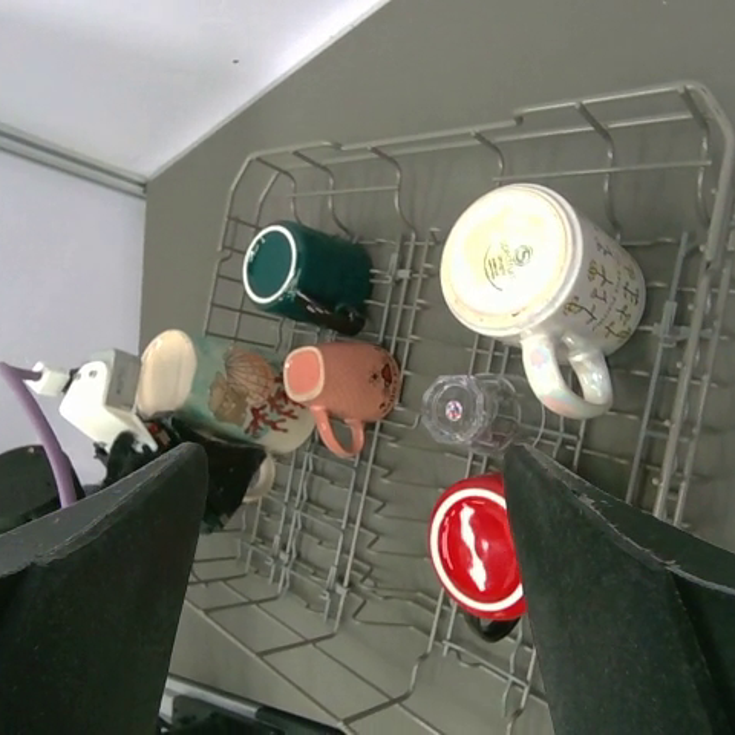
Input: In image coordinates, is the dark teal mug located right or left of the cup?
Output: left
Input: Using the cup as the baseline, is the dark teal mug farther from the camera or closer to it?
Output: farther
